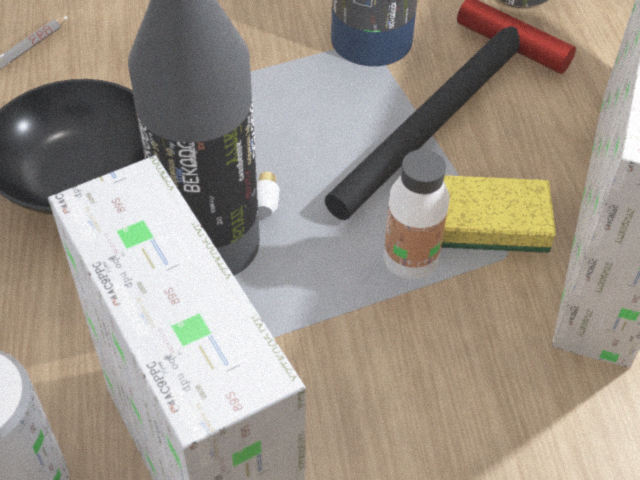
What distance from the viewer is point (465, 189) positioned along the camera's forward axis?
768 millimetres

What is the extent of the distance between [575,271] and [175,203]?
0.295 metres

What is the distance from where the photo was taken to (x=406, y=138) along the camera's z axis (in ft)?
2.625

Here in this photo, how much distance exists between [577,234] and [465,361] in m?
0.135

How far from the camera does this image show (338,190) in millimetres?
764

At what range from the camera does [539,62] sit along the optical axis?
885 millimetres

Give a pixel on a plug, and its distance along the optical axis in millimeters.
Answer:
(267,194), 766 millimeters

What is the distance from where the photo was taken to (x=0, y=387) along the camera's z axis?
54.3cm

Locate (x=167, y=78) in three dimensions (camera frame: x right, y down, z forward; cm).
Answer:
(-9.1, -9.6, 58.7)

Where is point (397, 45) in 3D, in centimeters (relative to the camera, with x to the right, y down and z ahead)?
(6.9, -17.4, 87.8)

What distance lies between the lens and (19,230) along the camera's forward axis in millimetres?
767

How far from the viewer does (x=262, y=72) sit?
34.74 inches

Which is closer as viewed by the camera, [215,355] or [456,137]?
[215,355]

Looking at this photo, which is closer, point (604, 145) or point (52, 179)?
point (604, 145)

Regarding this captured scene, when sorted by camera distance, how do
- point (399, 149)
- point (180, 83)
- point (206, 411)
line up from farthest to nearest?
point (399, 149) > point (180, 83) > point (206, 411)

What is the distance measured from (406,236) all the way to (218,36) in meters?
0.208

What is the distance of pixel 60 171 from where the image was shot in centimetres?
80.0

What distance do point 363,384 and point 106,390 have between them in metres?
0.178

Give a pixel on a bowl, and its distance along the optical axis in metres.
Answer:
[65, 139], 0.822 metres
